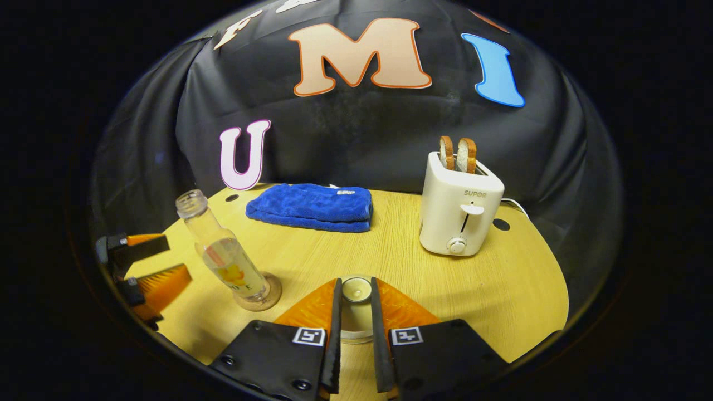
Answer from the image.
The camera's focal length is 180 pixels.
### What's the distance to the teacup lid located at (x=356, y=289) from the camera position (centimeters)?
13.1

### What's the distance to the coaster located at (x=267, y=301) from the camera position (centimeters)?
20.6

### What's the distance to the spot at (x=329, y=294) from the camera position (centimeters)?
11.4

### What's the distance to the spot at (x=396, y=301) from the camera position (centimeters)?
10.5

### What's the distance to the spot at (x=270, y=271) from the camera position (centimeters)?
27.2

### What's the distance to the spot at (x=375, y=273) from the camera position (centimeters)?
27.3

